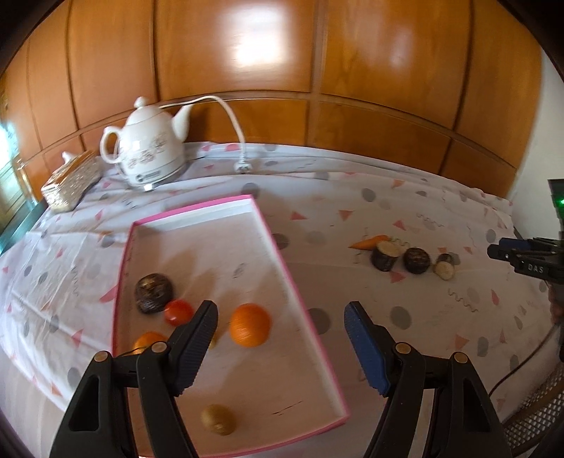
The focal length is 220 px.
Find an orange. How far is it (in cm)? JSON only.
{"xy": [250, 325], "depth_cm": 16.9}
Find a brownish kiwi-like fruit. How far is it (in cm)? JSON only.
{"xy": [219, 418], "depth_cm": 12.1}
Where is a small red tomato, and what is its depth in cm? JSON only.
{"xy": [178, 311], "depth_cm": 18.6}
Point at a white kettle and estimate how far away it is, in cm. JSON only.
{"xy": [152, 148], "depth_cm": 34.0}
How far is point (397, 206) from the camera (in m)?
0.379
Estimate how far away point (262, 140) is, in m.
0.480
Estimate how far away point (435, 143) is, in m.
0.417
